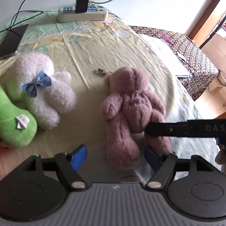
**Estimate the real-world distance between the white plush at (43, 86) and the green plush at (6, 119). Reply in plain English.**
It's about 7 cm.

**Point (117, 82) and the white plush at (43, 86): which is further from the camera? Reply in plain English.**
Probably point (117, 82).

**What distance separates the power strip at (83, 14) from the camera? Reply in plain English.**
31 cm or so.

**Is the green plush at (6, 119) less than 20 cm away from where the picture was taken? Yes or no?**
Yes.

**What is the distance between the camera and point (197, 130)? Reply in plain English.**
11 cm from the camera.

**At what distance from the camera does point (133, 21) appear? Reply in plain English.**
I'd estimate 63 cm.

